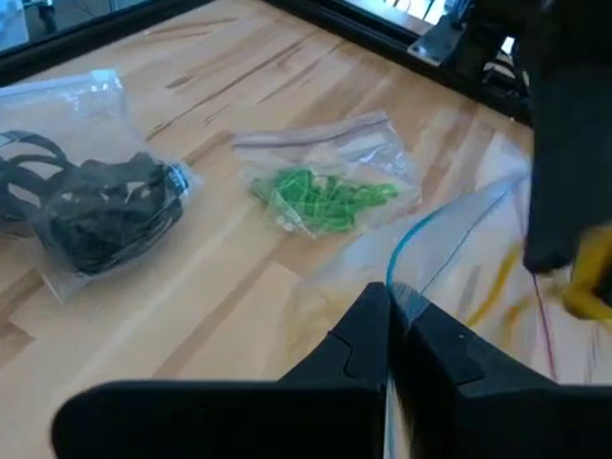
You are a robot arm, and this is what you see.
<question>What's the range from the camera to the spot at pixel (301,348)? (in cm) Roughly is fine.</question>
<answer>Around 29cm</answer>
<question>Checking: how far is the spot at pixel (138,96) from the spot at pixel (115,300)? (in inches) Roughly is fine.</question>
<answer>Around 9in</answer>
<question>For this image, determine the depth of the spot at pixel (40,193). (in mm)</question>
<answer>Around 278mm</answer>
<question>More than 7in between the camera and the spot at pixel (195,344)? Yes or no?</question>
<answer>Yes</answer>
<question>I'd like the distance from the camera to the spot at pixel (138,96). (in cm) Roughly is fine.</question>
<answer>Around 44cm</answer>
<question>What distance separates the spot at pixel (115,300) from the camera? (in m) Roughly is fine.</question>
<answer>Around 0.30m</answer>
